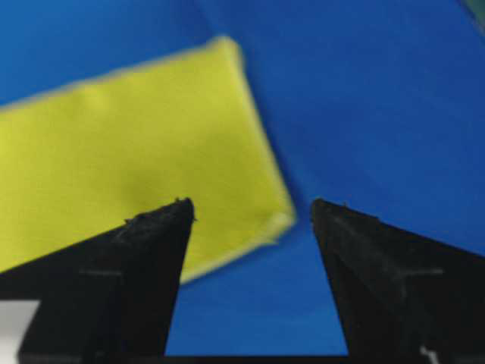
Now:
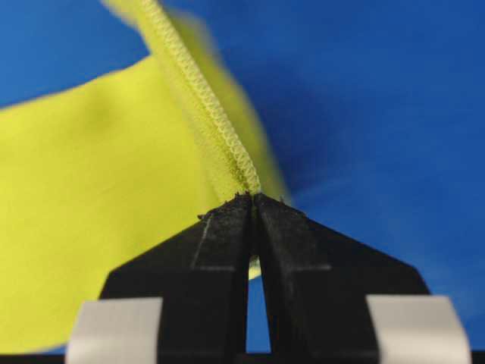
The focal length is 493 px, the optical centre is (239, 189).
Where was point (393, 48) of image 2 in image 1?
[351, 70]
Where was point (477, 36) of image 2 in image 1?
[432, 54]
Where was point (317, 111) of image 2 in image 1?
[280, 135]
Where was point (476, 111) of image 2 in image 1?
[435, 124]
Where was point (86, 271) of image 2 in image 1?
hidden
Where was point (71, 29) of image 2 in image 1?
[47, 74]
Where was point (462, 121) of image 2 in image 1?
[422, 135]
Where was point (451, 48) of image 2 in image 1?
[407, 67]
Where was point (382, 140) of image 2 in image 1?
[344, 158]
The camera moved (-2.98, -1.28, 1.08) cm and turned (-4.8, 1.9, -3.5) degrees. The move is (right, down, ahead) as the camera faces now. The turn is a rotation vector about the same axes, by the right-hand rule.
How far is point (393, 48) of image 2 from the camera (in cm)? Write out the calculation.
Match in image 1: (351, 70)
Lens distortion: small
Corrected for the turn = (351, 70) rotated by (4.8, -1.9, 3.5) degrees = (345, 33)
Parallax in x = 345 - 393 = -48 px
Pixels from centre = 345 - 239 = 106 px
Depth = (focal length × move right - pixels from centre × move ahead) / parallax = (493 × (-2.98) - 106 × 1.08) / (-48) = (-1469.14 - 114.48) / (-48) = -1583.62 / (-48) = 33.0 cm
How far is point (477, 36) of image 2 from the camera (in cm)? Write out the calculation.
Match in image 1: (432, 54)
Lens distortion: small
Corrected for the turn = (432, 54) rotated by (4.8, -1.9, 3.5) degrees = (427, 22)
Parallax in x = 427 - 477 = -50 px
Pixels from centre = 427 - 239 = 188 px
Depth = (focal length × move right - pixels from centre × move ahead) / parallax = (493 × (-2.98) - 188 × 1.08) / (-50) = (-1469.14 - 203.04) / (-50) = -1672.18 / (-50) = 33.4 cm
